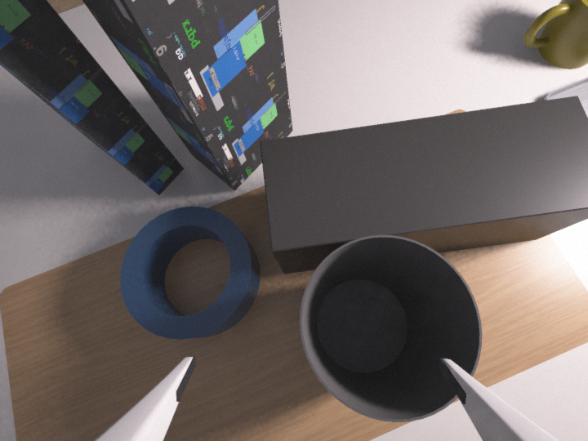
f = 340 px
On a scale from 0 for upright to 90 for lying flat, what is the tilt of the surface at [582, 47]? approx. 4°
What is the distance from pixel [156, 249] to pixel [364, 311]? approx. 0.194 metres
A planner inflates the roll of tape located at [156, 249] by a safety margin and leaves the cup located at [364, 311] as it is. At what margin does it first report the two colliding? approx. 0.054 metres
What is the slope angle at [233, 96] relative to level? approx. 90°
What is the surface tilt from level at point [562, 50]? approx. 83°
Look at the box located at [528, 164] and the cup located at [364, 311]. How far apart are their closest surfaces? approx. 0.005 metres
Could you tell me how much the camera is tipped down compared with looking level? approx. 72°
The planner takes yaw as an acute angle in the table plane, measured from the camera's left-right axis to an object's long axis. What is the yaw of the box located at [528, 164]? approx. 7°
